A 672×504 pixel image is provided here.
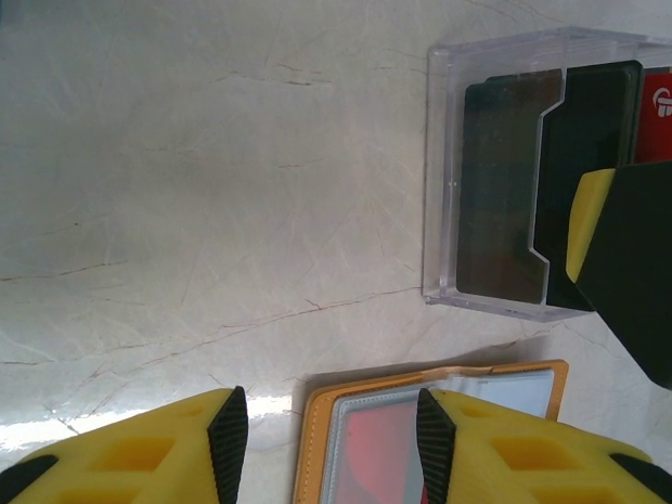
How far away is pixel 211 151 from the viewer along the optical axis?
0.130 m

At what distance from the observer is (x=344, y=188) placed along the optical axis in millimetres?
158

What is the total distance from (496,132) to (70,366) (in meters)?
0.166

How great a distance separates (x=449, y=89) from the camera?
0.177 m

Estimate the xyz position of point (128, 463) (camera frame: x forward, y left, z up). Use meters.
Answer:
(0.069, 0.034, -0.035)

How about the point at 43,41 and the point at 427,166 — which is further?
the point at 427,166

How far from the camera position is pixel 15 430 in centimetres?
11.4

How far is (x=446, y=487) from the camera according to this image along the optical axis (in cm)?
7.4

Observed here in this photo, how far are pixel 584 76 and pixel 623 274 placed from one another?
0.245 ft

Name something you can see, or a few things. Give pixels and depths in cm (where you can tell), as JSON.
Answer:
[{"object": "red card", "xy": [378, 456], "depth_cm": 17.5}, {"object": "clear box", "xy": [443, 184]}]

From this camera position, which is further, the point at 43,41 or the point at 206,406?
the point at 43,41

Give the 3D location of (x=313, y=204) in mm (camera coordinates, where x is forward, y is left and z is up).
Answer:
(152, 8, 17)

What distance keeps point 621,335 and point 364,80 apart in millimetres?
115

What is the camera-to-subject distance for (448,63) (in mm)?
174

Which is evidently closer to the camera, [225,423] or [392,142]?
[225,423]

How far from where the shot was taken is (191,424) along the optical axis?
71mm

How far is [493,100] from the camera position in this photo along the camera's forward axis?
0.166m

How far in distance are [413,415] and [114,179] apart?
0.481ft
